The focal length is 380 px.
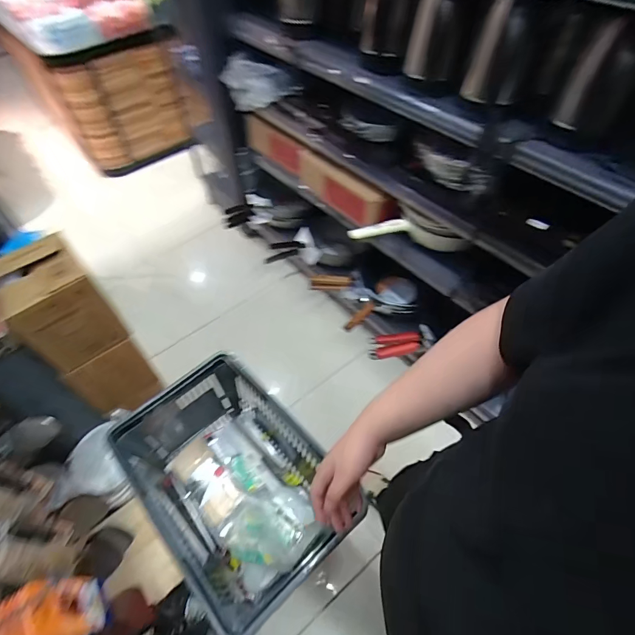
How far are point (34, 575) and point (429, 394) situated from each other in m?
0.72

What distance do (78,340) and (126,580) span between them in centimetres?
66.8

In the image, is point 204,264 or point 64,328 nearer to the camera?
point 64,328

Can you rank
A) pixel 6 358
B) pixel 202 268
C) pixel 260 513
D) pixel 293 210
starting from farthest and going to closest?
pixel 202 268 > pixel 293 210 > pixel 6 358 > pixel 260 513

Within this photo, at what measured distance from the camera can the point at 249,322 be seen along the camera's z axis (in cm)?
203.6

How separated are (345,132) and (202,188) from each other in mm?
1347

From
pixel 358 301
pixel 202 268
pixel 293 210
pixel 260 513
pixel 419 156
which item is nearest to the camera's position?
pixel 260 513

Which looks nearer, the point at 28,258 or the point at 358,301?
the point at 28,258

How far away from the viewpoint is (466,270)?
1242 mm

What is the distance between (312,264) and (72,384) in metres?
1.10

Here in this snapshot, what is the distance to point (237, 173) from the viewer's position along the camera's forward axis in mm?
2030

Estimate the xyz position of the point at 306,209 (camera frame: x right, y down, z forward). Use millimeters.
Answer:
(-55, -525, 1909)

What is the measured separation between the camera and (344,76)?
1165 millimetres

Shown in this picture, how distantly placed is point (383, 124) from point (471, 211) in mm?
368

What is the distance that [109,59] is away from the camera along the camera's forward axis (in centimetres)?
224.8

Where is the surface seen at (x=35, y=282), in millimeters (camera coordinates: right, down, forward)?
(-688, -84, 916)

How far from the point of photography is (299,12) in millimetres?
1426

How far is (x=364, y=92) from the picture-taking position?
1139 millimetres

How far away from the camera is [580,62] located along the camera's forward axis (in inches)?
32.75

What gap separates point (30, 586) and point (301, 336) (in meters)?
1.58

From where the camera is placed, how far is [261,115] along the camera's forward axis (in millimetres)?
1568

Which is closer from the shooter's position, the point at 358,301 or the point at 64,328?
the point at 64,328

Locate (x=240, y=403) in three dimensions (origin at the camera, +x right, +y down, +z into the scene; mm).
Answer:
(-198, 222, 967)
